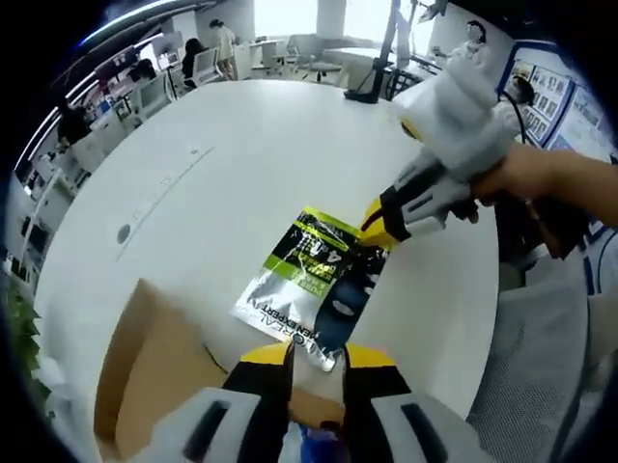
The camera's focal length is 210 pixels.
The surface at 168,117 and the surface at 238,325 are 29.0 inches apart.
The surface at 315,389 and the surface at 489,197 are 9.2 inches apart.
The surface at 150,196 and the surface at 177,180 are 2.6 inches apart.
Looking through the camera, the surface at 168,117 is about 17.3 inches away.
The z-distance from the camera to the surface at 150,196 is 10.7 inches.
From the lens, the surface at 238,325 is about 7.6 inches away.
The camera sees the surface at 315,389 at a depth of 6.7 inches.
